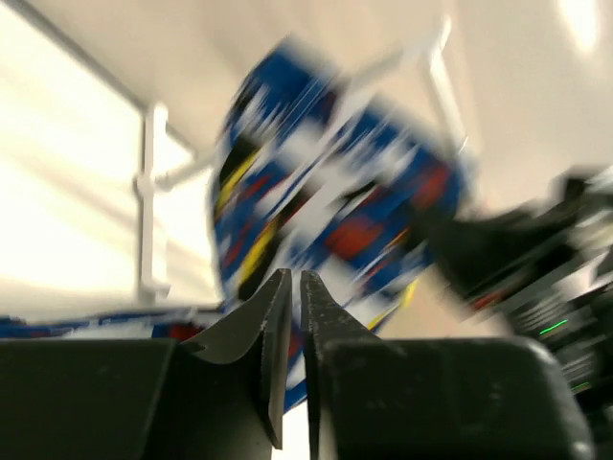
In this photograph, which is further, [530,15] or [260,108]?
[530,15]

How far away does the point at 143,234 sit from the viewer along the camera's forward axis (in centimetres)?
54.2

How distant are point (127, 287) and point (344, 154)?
0.362m

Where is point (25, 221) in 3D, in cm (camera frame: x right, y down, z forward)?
(-30.8, -1.5, 40.3)

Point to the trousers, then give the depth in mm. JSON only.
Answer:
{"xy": [326, 192], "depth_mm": 274}

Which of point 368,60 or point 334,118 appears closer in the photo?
point 334,118

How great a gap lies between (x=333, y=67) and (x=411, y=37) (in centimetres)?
14.9

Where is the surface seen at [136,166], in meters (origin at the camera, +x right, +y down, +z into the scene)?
(-0.276, -0.111, 0.596)

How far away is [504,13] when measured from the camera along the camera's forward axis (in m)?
0.657

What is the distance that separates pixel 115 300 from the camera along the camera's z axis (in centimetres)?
46.2

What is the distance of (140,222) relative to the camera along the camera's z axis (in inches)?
21.69

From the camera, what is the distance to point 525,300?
251 millimetres

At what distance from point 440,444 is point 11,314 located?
444 mm

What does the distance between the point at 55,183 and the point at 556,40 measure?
2.915 ft

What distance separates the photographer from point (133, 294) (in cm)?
48.8

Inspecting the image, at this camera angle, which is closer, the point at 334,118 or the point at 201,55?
the point at 334,118

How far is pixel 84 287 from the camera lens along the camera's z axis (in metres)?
0.432

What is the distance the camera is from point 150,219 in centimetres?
55.0
